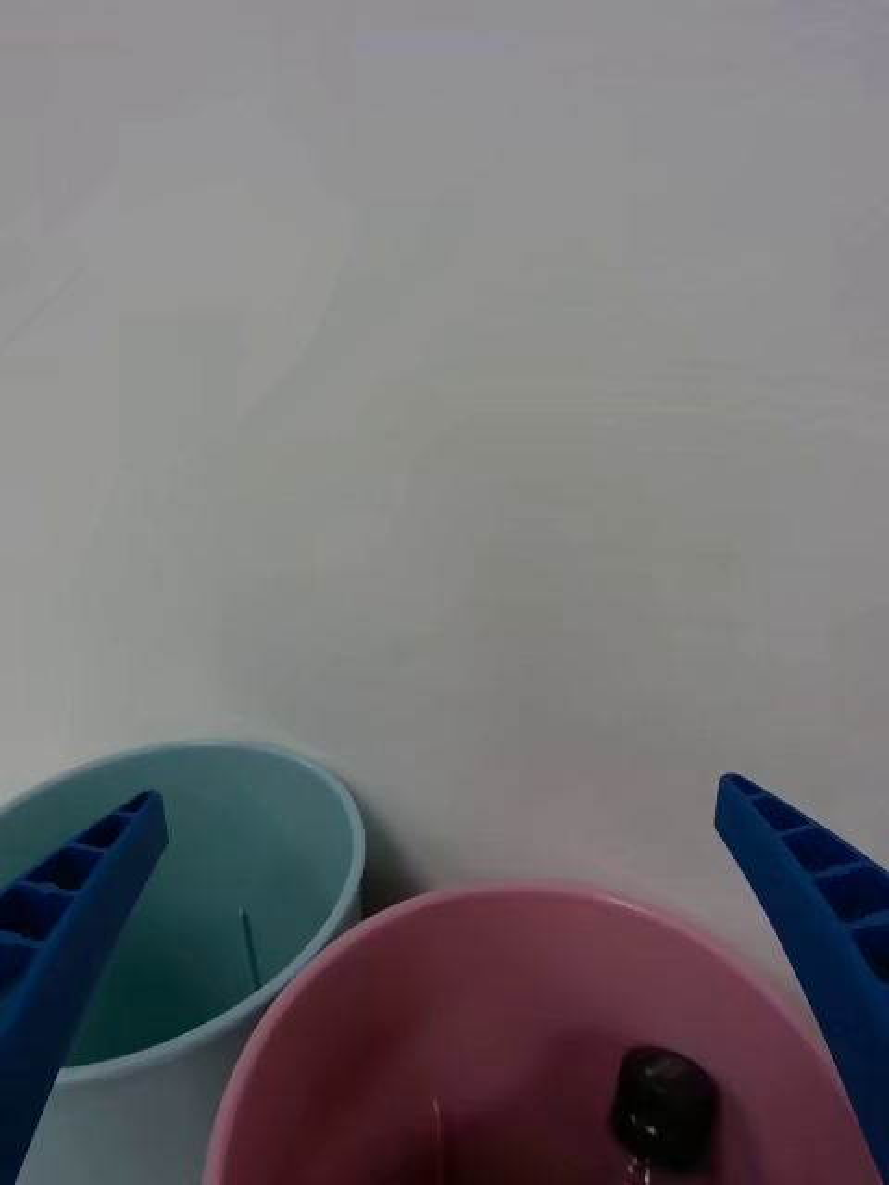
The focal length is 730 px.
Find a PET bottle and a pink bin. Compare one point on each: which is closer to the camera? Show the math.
PET bottle: at (663, 1108), depth: about 22.8 cm
Pink bin: at (462, 1000), depth: about 26.0 cm
Depths: 22.8 < 26.0
Closer: PET bottle
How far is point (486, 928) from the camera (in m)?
0.259
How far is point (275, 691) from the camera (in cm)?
33.6
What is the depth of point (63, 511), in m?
0.377
